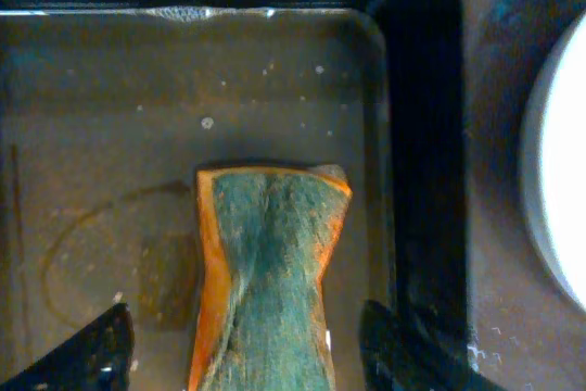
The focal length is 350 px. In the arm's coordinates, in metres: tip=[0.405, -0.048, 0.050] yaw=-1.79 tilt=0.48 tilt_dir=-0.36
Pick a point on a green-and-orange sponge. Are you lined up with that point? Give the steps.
Green-and-orange sponge: pixel (268, 270)
Going straight down, the gripper lands at: (241, 297)
Error right in the picture ≈ 0.009 m
Error up in the picture ≈ 0.009 m
Picture right, in the arm's axes = (cos(yaw), sin(yaw)) = (cos(-1.79), sin(-1.79)) = (-0.217, -0.976)
Picture up, in the arm's axes = (-sin(yaw), cos(yaw)) = (0.976, -0.217)
Move = error right × picture right + error up × picture up = 0.009 × (-0.217, -0.976) + 0.009 × (0.976, -0.217) = (0.007, -0.011) m
Goal = tip + move = (0.405, -0.048) + (0.007, -0.011) = (0.412, -0.059) m
Distance to move = √(0.007² + (-0.011)²) = 0.013 m
Lined up (within 0.02 m)? 0.013 < 0.02, so yes
